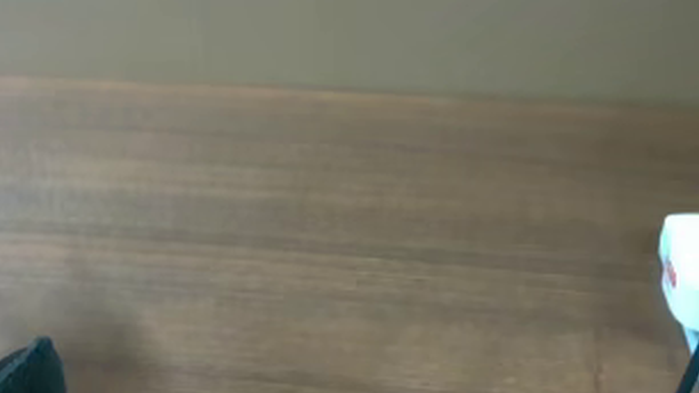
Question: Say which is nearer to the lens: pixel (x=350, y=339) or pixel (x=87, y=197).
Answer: pixel (x=350, y=339)

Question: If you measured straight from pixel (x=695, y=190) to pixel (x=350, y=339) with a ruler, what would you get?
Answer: approx. 27.2 cm

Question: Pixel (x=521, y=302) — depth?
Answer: approx. 40.0 cm

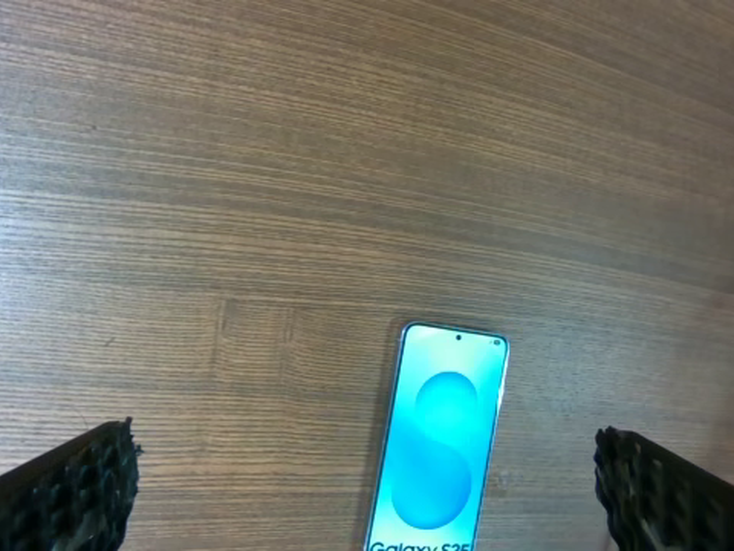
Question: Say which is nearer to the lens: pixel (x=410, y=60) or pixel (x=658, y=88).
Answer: pixel (x=410, y=60)

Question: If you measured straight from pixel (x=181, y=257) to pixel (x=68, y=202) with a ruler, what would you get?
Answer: approx. 5.9 cm

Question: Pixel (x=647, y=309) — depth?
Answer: approx. 34.7 cm

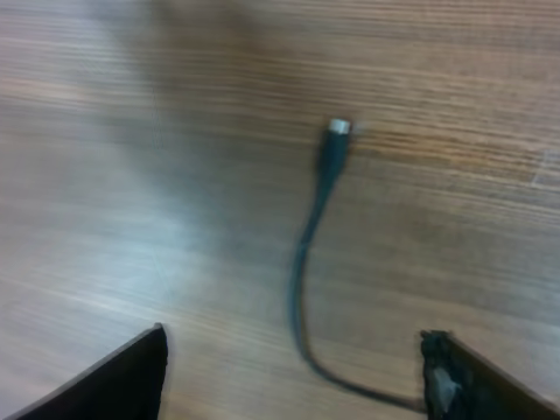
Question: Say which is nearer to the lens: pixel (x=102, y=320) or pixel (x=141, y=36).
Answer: pixel (x=141, y=36)

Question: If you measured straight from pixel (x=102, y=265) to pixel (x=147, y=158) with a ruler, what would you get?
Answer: approx. 9.5 cm

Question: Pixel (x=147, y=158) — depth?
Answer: approx. 23.8 cm

